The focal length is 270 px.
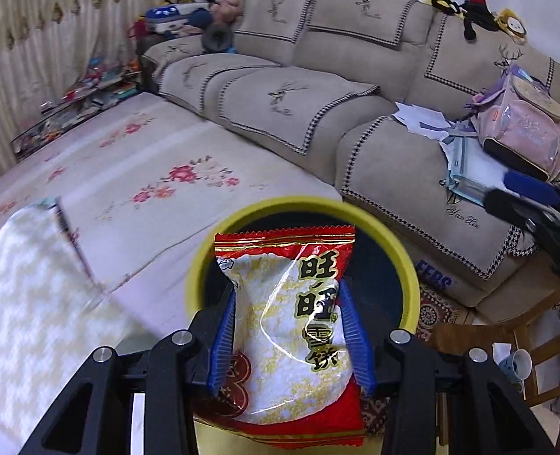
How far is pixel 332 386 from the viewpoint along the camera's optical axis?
0.298 feet

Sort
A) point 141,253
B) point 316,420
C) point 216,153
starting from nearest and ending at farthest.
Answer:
point 316,420, point 141,253, point 216,153

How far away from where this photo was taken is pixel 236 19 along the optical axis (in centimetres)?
164.2

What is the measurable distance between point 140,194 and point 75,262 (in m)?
0.893

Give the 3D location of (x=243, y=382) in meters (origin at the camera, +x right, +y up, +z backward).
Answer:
(-0.015, -0.062, -0.095)

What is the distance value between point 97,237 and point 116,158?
0.564 metres

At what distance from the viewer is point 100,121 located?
1.580 m

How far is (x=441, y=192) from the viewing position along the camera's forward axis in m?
0.692

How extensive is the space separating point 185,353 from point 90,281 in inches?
8.12

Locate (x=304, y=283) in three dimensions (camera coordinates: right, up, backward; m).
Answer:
(0.010, -0.025, -0.117)

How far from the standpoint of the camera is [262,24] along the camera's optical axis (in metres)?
1.469

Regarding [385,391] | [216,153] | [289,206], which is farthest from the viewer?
[216,153]

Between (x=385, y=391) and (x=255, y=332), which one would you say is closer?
(x=385, y=391)

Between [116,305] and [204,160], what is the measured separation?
42.62 inches

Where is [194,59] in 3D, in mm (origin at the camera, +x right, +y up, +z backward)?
(-557, 1071, -1444)

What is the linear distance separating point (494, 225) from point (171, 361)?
0.835 m

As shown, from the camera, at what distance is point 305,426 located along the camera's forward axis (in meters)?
0.082

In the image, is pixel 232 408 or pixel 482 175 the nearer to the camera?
pixel 232 408

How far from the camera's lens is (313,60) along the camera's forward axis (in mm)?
1341

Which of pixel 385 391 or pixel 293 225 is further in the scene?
pixel 293 225

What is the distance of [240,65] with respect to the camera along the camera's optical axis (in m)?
1.362

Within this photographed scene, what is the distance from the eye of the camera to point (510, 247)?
1.892 ft
